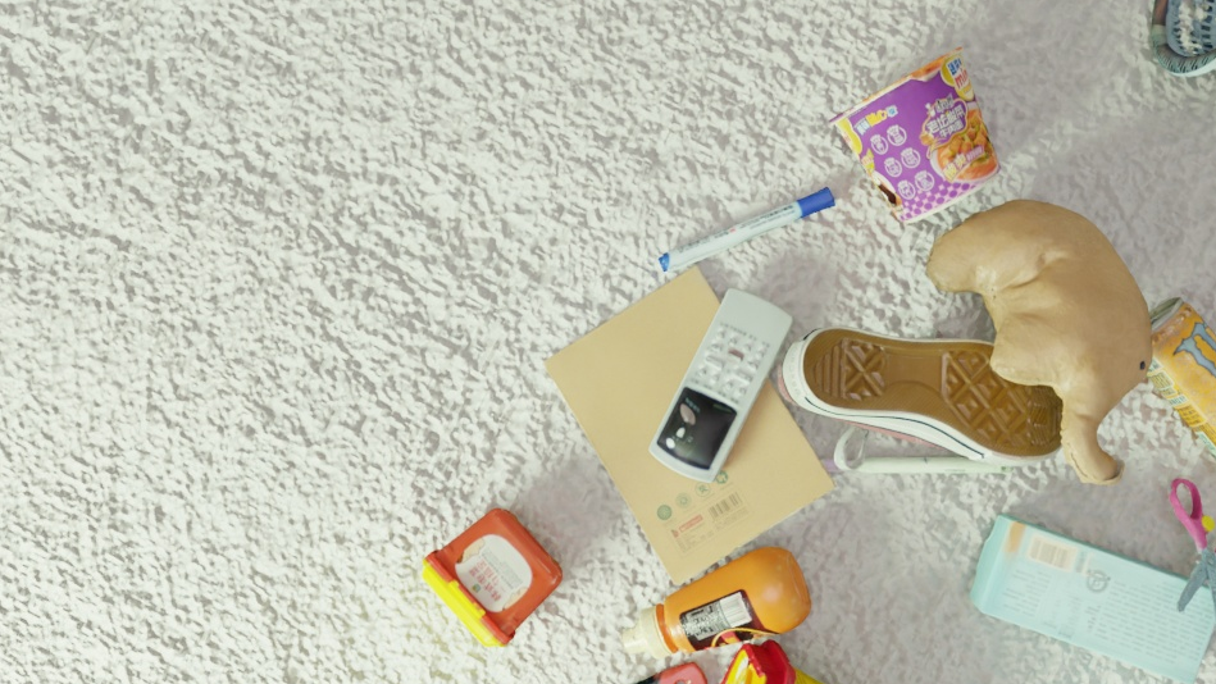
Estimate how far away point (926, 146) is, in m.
0.830
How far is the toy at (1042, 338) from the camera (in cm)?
84.7
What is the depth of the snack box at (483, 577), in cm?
90.6
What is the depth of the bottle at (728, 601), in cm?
90.9
